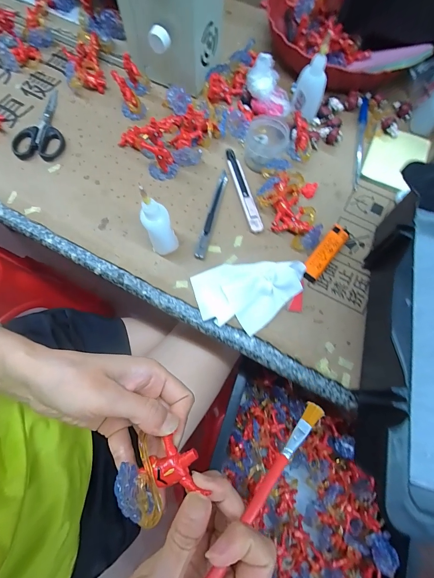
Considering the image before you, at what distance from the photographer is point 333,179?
39.7 cm

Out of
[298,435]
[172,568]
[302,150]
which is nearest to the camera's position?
[172,568]

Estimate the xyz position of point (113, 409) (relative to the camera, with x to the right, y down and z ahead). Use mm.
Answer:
(-68, 79, 187)

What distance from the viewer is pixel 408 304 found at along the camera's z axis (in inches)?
9.14

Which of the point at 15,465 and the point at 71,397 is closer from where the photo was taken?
the point at 71,397

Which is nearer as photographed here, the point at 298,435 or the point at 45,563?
the point at 298,435

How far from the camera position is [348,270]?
34.5cm

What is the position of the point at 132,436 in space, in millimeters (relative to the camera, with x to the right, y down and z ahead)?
(-65, 114, 220)

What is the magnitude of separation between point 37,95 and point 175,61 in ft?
0.703

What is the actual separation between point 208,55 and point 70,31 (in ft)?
0.779

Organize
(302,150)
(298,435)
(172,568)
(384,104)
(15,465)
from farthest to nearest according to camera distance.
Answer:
1. (384,104)
2. (302,150)
3. (15,465)
4. (298,435)
5. (172,568)

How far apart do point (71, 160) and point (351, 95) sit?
414 mm

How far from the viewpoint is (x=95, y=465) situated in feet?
1.166

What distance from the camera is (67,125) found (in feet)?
1.329

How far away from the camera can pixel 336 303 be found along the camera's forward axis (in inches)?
13.02

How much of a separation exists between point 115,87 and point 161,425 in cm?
47.9

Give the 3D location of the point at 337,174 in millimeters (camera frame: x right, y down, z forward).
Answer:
(169, -160, 398)

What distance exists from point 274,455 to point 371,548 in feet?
0.582

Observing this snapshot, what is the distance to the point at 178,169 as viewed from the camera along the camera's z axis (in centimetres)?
38.4

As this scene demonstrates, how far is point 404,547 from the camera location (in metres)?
0.416

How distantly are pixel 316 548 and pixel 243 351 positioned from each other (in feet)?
1.297

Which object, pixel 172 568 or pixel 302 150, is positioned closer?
pixel 172 568

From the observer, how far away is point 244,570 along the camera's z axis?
16.4 cm
